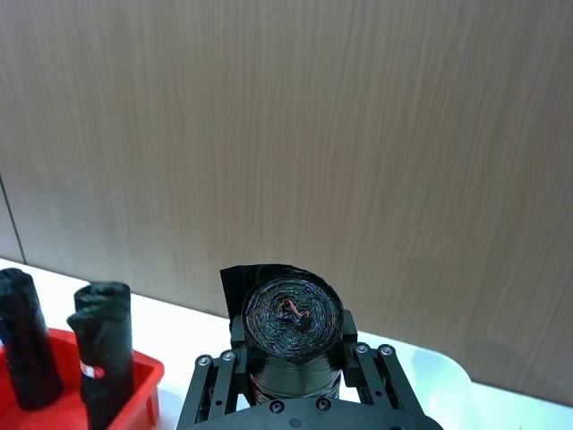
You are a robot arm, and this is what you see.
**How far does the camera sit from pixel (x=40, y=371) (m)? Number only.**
0.364

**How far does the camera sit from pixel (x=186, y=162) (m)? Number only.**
0.444

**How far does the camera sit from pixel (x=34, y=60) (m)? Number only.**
0.450

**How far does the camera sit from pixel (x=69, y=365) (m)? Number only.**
0.393

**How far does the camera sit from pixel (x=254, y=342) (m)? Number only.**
0.129

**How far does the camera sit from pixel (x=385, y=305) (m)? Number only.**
0.442

